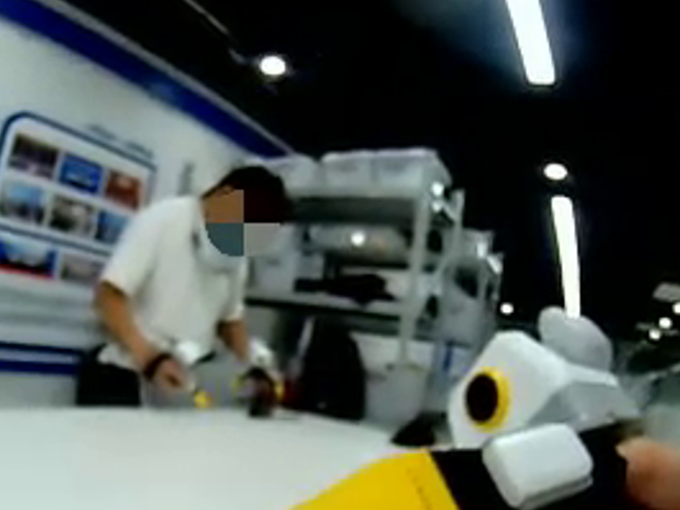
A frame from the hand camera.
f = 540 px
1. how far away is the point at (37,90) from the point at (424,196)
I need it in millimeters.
1856 mm
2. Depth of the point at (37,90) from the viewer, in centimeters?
218 cm
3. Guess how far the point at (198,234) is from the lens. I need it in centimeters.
164 cm
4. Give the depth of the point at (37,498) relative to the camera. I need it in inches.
20 in
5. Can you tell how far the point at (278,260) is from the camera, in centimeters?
295 cm
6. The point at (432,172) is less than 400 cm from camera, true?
Yes
